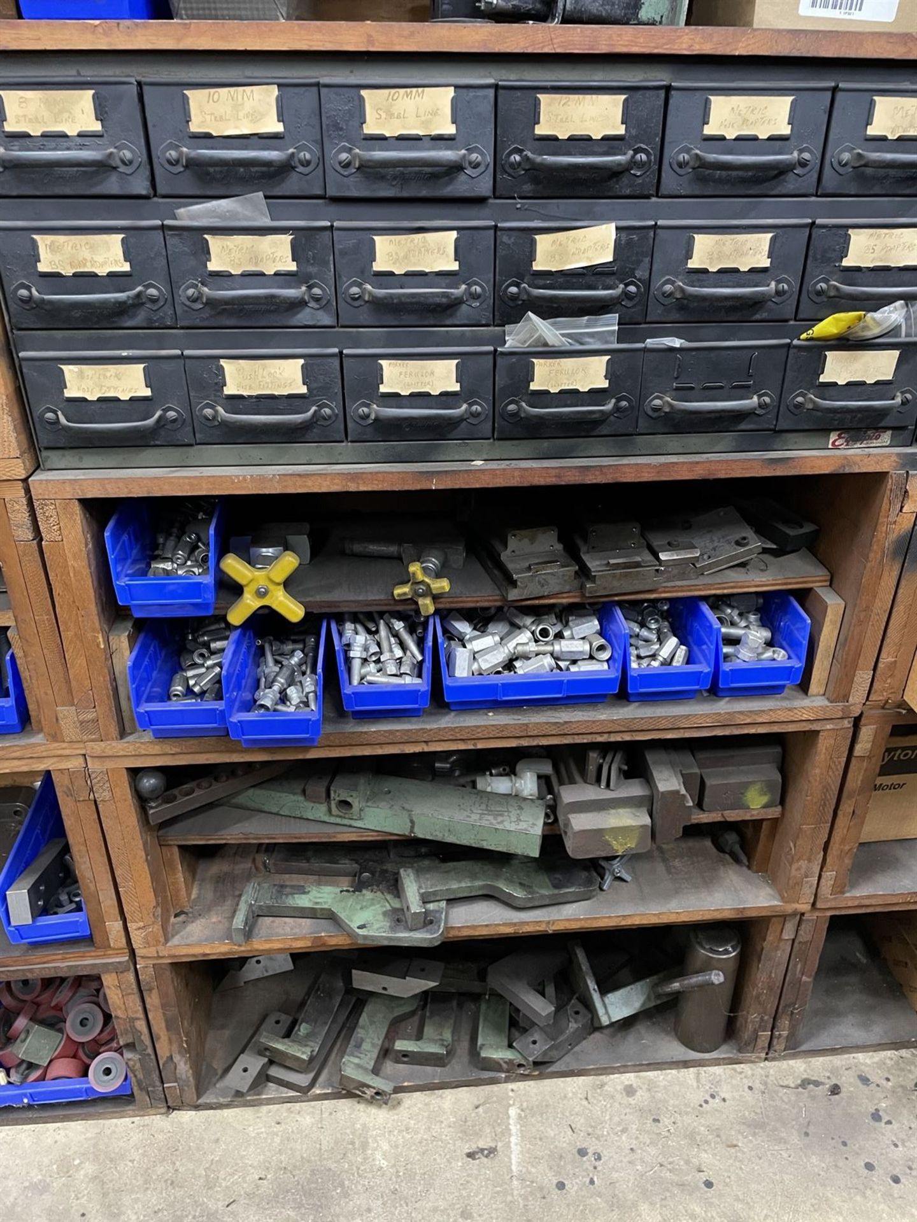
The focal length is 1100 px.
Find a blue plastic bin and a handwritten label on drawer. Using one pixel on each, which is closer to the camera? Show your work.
Blue plastic bin: at (530, 682), depth ~ 137.5 cm
Handwritten label on drawer: at (234, 110), depth ~ 107.9 cm
Depths: 107.9 < 137.5
Closer: handwritten label on drawer
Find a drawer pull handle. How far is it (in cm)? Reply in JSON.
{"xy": [239, 159], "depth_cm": 108.3}
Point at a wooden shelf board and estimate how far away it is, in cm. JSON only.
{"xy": [500, 731], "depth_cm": 140.8}
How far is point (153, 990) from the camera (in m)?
1.54
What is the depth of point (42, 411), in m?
1.18
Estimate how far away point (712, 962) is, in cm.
163.3
